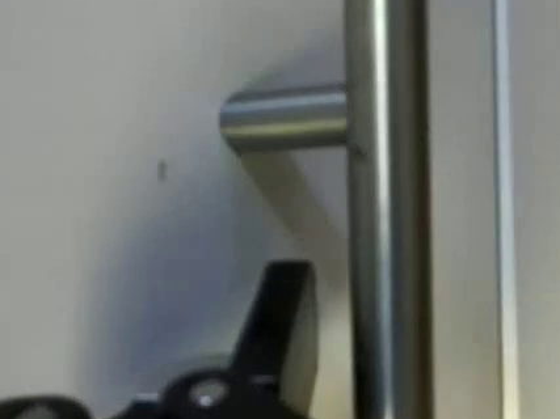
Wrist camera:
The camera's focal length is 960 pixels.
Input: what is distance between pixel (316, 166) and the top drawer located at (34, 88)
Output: Roughly 5.4 centimeters.
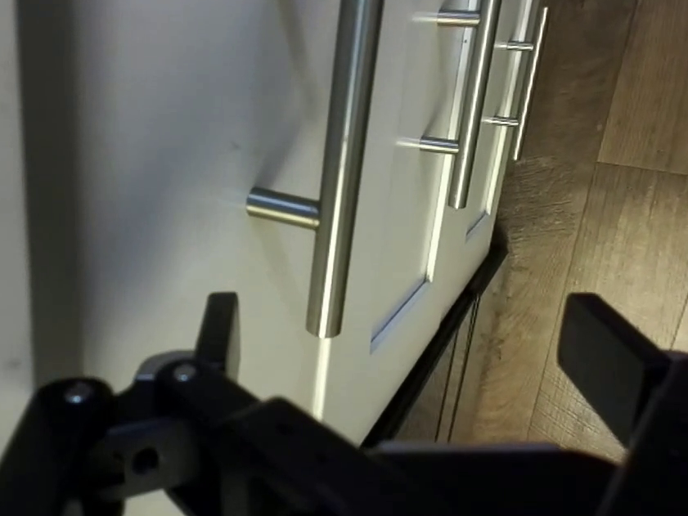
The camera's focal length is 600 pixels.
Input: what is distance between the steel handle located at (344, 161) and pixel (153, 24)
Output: Roughly 6.5 centimeters.
